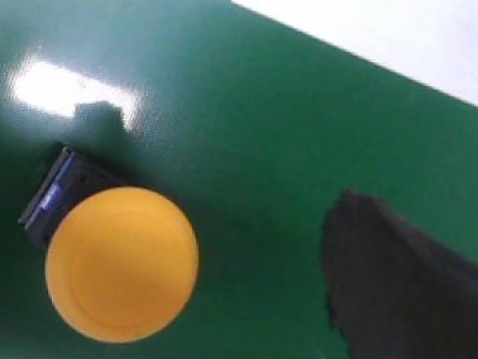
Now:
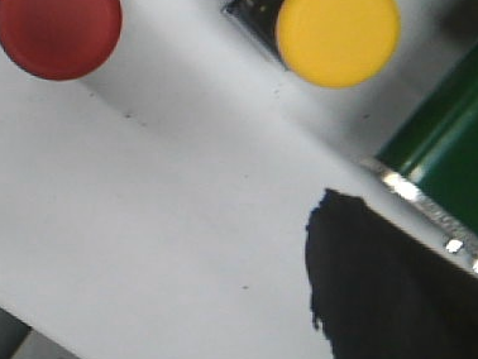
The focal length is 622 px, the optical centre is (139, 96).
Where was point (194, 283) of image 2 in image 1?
out of view
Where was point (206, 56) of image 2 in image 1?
out of view
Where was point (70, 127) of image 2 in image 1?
out of view
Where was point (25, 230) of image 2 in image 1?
out of view
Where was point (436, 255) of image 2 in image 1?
on the gripper
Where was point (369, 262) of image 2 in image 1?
on the gripper
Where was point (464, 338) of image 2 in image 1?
on the gripper
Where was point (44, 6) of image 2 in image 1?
out of view
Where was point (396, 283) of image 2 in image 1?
on the gripper
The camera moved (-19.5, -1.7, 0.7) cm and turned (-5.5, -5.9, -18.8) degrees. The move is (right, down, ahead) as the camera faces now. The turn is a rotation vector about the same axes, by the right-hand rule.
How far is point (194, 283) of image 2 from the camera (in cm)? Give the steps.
Same point in image 1: out of view, so can't triangulate
Depth ≈ 29.1 cm
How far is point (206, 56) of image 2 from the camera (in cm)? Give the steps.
Same point in image 1: out of view, so can't triangulate
Depth ≈ 27.0 cm
